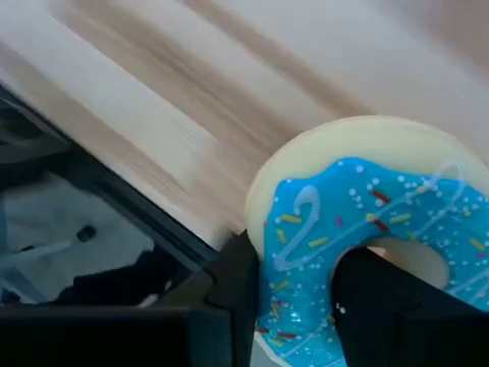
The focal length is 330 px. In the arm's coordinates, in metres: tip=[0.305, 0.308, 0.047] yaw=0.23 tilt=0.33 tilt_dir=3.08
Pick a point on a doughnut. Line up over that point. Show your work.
Doughnut: at (382, 245)
Going straight down, the gripper lands at: (293, 242)
Offset right in the picture ≈ 0.027 m
Offset up in the picture ≈ 0.009 m
Picture right, in the arm's axes = (cos(yaw), sin(yaw)) = (cos(0.23), sin(0.23)) = (0.974, 0.228)
Picture up, in the arm's axes = (-sin(yaw), cos(yaw)) = (-0.228, 0.974)
Move = offset right · picture right + offset up · picture up = 0.027 · (0.974, 0.228) + 0.009 · (-0.228, 0.974) = (0.024, 0.015) m
Goal = tip + move = (0.305, 0.308) + (0.024, 0.015) = (0.329, 0.323) m
Length of the move = √(0.024² + 0.015²) = 0.028 m
Lined up to begin with (within 0.02 m)? 0.028 ≥ 0.02, so no
